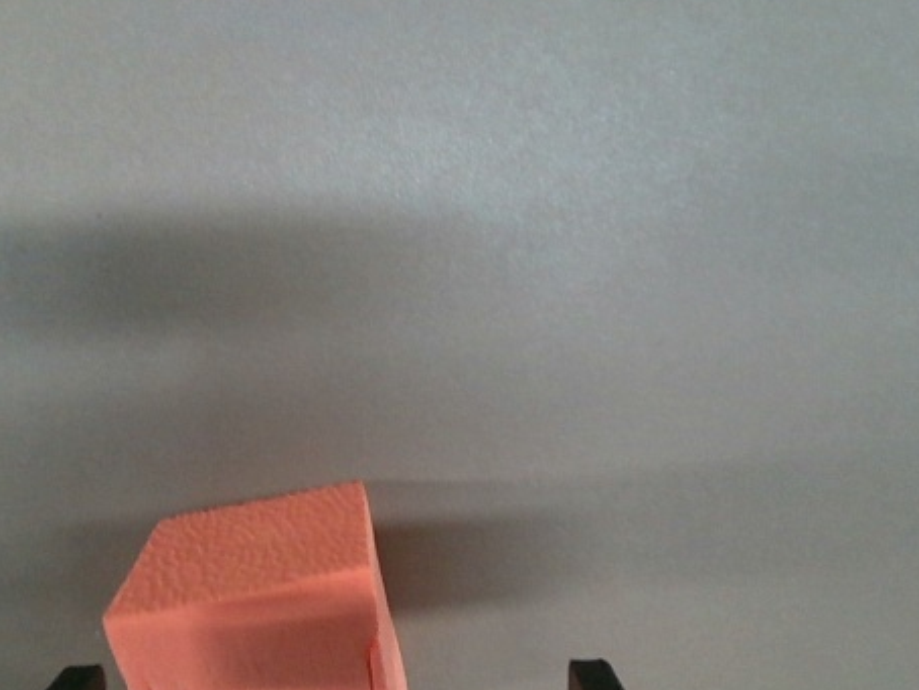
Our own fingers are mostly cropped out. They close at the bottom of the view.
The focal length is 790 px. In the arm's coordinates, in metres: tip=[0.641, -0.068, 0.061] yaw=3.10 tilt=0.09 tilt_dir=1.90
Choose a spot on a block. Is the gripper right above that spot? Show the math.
Block: at (270, 664)
Where the gripper would land: (340, 661)
Error right in the image ≈ -0.016 m
Error up in the image ≈ -0.001 m
Image right, in the arm's axes = (cos(yaw), sin(yaw)) = (cos(3.10), sin(3.10)) = (-0.999, 0.042)
Image up, in the arm's axes = (-sin(yaw), cos(yaw)) = (-0.042, -0.999)
Move = error right × image right + error up × image up = -0.016 × (-0.999, 0.042) + (-0.001) × (-0.042, -0.999) = (0.016, 0.000) m
Goal = tip + move = (0.641, -0.068) + (0.016, 0.000) = (0.657, -0.068) m
Distance to move = √(0.016² + 0.000²) = 0.016 m
Lined up (within 0.02 m)? 0.016 < 0.02, so yes
